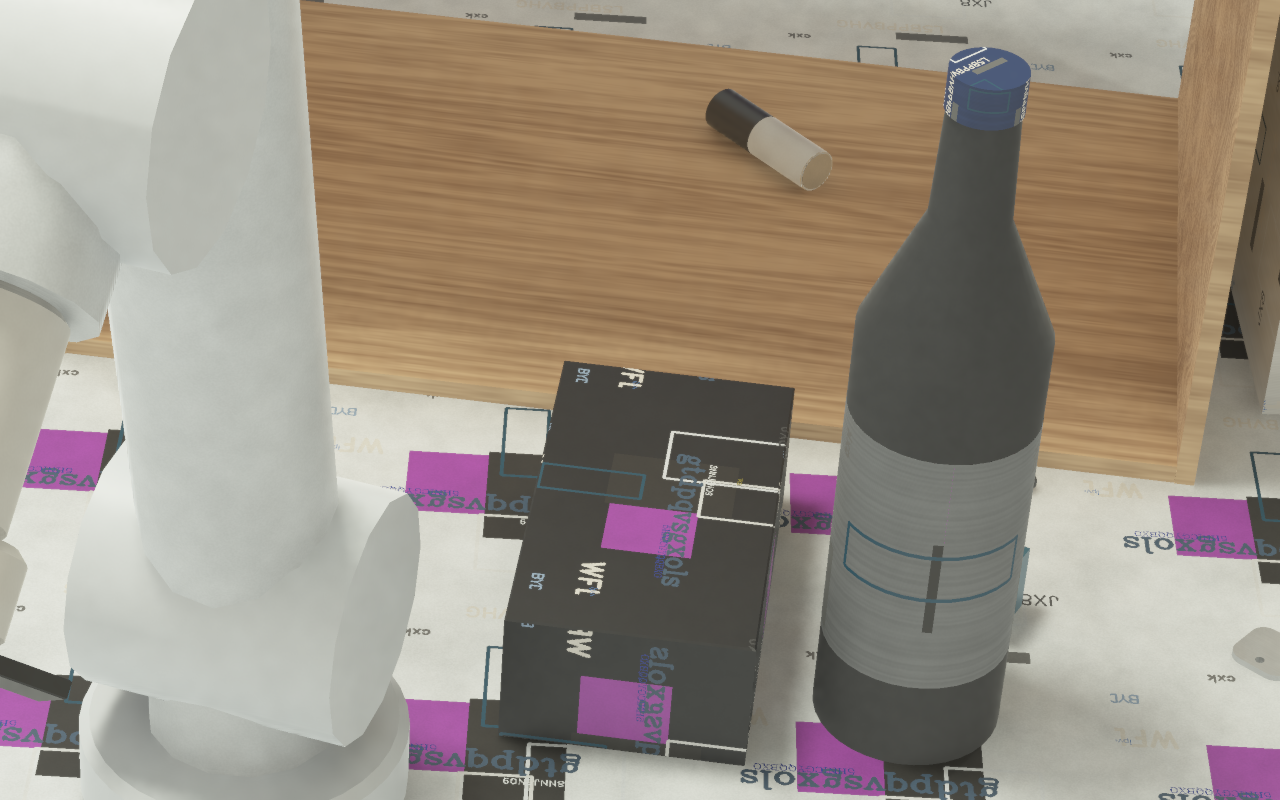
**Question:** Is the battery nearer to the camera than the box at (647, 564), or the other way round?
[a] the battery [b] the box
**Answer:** b

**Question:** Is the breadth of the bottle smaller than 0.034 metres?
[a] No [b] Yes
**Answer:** a

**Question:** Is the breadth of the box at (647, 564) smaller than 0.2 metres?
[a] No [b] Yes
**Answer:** b

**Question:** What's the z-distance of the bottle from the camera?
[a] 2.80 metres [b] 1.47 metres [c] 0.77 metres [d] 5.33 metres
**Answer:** b

